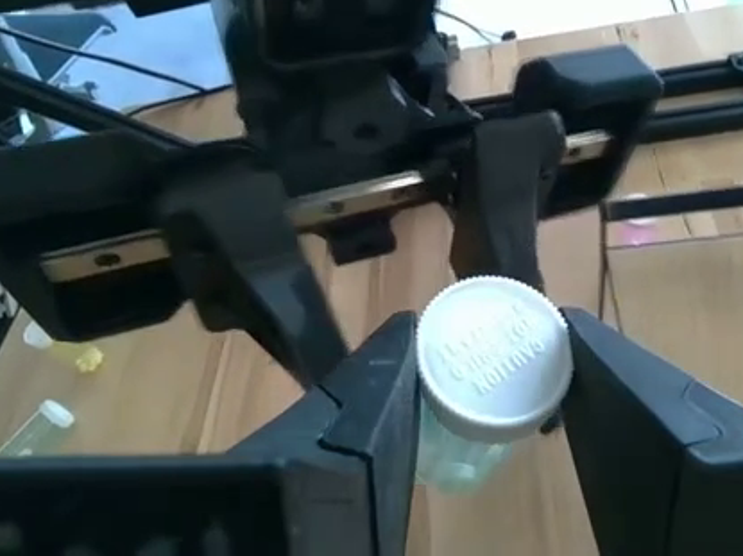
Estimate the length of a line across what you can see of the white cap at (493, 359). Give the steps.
Physical span ≈ 2.7 cm
Endpoints: (484, 278), (504, 441)
Span in pixels = sqrt((504 - 484)^2 + (441 - 278)^2) = 164 px
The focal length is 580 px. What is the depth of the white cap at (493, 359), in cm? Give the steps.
Distance from the camera = focal length * physical span / span in pixels = 580 * 2.7 / 164 = 9.5 cm
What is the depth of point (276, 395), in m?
0.436
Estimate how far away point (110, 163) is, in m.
0.137
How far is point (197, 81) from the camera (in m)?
0.714
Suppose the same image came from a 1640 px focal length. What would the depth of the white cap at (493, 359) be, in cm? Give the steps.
Distance from the camera = focal length * physical span / span in pixels = 1640 * 2.7 / 164 = 27.0 cm
